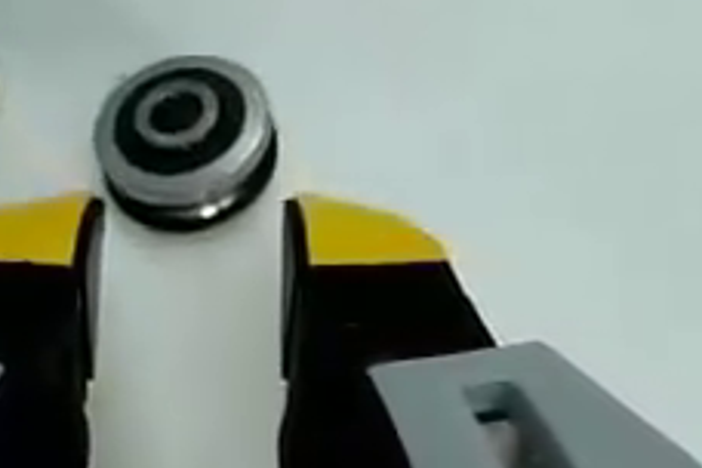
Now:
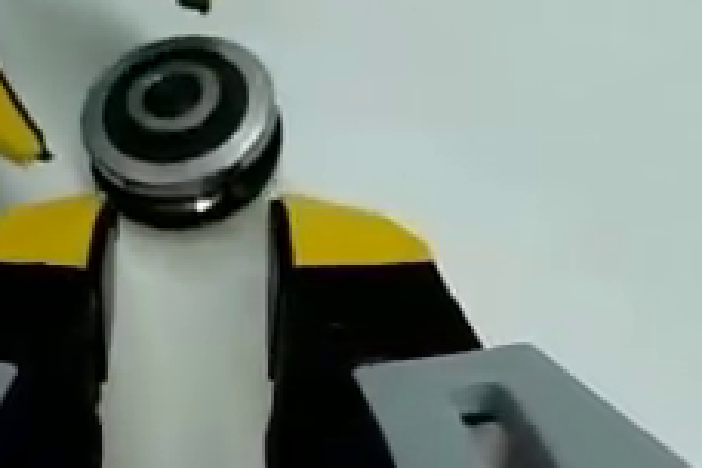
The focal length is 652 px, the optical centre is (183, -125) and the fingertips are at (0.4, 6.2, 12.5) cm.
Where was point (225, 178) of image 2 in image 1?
[227, 186]
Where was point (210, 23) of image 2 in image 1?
[208, 39]
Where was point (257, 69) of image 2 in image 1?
[252, 85]
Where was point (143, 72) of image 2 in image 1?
[148, 91]
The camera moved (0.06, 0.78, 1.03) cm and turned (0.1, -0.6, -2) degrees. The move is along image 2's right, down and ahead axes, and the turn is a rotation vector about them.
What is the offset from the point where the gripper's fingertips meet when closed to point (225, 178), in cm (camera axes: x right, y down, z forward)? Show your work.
In image 1: (227, 186)
Lens distortion: too large to triangulate
Estimated depth ≈ 11.9 cm
Right of the camera ≈ 0.8 cm
Down from the camera ≈ 6.0 cm
From the fingertips = (right, down, depth) - fingertips = (0.8, 6.0, 11.9) - (0.4, 6.2, 12.5) = (0.4, -0.2, -0.6) cm
Between the fingers? yes
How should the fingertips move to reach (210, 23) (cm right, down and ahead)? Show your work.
In image 1: (208, 39)
Lens distortion: too large to triangulate
Estimated depth ≈ 18.0 cm
Right of the camera = (x - centre x) · depth / focal length = (210 - 183) · 18.0 / 652 = 0.7 cm
Down from the camera = (y - centre y) · depth / focal length = (23 - (-125)) · 18.0 / 652 = 4.1 cm
From the fingertips = (right, down, depth) - fingertips = (0.7, 4.1, 18.0) - (0.4, 6.2, 12.5) = (0.3, -2.1, 5.5) cm
Between the fingers? no
